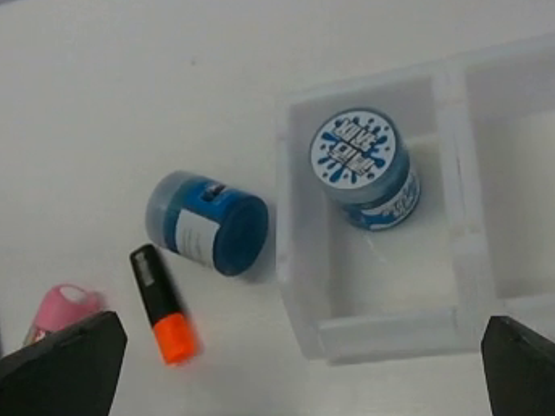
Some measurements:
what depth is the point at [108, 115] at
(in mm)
624 mm
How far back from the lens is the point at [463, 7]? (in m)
0.517 m
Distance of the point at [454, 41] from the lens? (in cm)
50.8 cm
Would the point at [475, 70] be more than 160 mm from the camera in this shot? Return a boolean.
True
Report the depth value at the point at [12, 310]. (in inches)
22.7 in
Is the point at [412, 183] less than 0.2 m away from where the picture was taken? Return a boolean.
False
